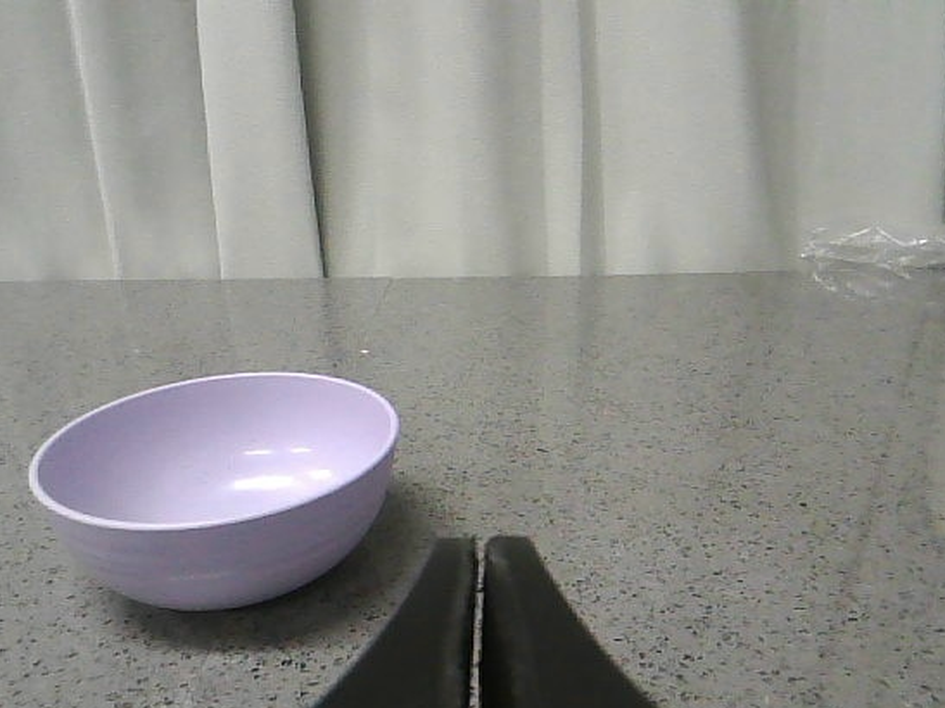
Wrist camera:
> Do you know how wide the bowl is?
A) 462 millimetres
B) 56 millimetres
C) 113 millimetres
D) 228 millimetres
C
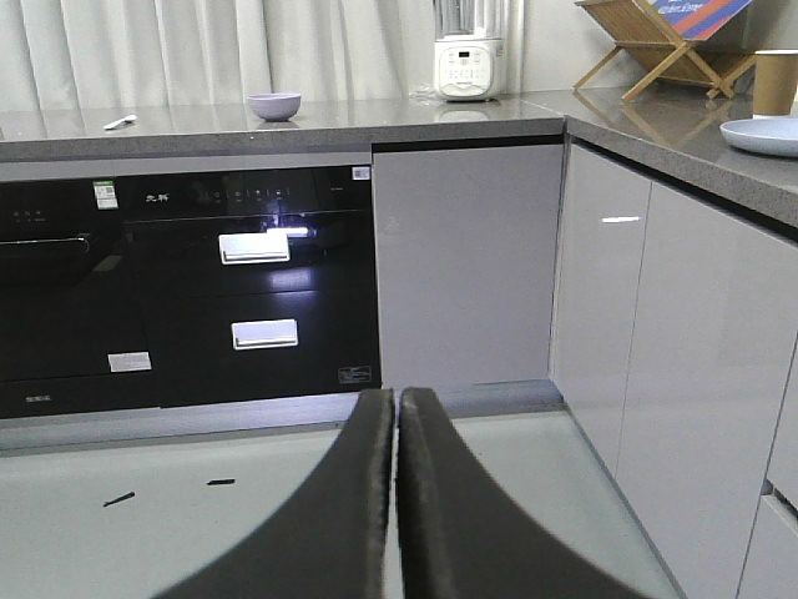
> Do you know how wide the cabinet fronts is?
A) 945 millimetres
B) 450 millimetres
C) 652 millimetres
B
